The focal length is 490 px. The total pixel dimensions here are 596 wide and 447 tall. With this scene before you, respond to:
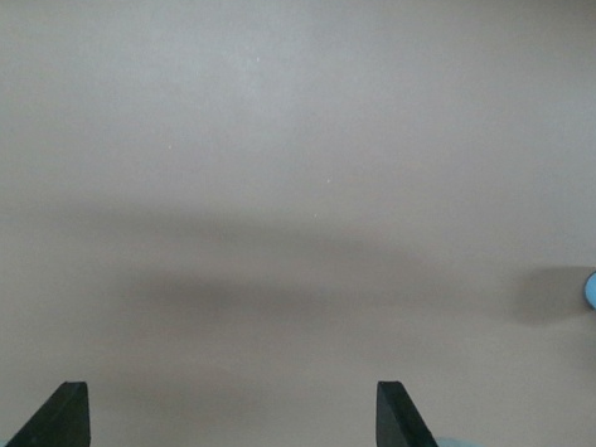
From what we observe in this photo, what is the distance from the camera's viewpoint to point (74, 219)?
22.44 inches

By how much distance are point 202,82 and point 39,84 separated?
0.605 feet

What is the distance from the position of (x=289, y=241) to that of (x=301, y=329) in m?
0.118

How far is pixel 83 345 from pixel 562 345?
0.632 metres

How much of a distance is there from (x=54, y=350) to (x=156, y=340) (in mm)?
130

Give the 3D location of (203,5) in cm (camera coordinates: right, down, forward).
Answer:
(-10.6, -24.4, 53.1)

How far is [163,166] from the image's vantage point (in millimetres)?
569

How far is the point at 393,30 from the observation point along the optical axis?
56.3cm

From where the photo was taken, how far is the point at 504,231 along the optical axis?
63.6cm

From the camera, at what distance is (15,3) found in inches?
19.89

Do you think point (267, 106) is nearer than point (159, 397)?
Yes

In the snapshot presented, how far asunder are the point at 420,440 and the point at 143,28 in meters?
0.531

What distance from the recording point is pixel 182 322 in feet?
2.015

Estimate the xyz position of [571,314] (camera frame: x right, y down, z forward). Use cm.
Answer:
(36.3, 12.0, 67.6)

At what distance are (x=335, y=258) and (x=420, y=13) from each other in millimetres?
306

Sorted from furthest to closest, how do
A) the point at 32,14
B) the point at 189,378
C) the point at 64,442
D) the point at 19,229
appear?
the point at 189,378 → the point at 19,229 → the point at 32,14 → the point at 64,442

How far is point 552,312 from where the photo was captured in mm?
672

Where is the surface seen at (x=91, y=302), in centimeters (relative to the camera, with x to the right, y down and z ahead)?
(-25.8, 9.9, 59.5)

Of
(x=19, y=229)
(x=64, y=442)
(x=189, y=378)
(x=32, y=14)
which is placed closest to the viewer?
(x=64, y=442)

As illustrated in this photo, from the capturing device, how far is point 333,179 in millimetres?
596

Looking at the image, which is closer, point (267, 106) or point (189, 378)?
point (267, 106)

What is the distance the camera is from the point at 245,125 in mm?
570

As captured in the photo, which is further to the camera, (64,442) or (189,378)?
(189,378)
